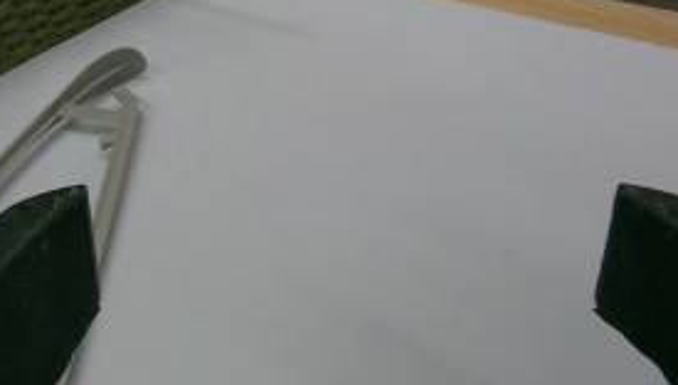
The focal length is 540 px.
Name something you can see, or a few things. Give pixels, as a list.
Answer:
- loose hanger (117, 171)

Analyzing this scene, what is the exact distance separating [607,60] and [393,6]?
0.557 feet

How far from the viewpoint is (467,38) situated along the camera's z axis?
403 millimetres

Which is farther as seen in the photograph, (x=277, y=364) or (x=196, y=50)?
(x=196, y=50)

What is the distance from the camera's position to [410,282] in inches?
9.98

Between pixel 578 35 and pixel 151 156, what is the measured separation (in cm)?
31.0

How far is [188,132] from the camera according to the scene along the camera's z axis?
34.4cm

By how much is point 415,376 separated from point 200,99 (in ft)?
0.789

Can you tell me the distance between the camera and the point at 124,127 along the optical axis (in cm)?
33.7

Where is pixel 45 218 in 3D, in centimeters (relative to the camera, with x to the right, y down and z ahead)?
(-4.3, 0.4, 7.5)

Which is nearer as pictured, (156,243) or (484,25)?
(156,243)

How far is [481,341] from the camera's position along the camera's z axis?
231mm

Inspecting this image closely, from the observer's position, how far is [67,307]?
81 mm

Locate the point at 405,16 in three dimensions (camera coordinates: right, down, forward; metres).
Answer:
(0.053, -0.143, 0.433)

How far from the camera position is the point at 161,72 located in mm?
399

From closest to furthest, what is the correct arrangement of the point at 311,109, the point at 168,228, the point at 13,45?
the point at 168,228 → the point at 311,109 → the point at 13,45

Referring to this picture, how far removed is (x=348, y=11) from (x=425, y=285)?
0.277 m

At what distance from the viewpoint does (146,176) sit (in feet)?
1.038
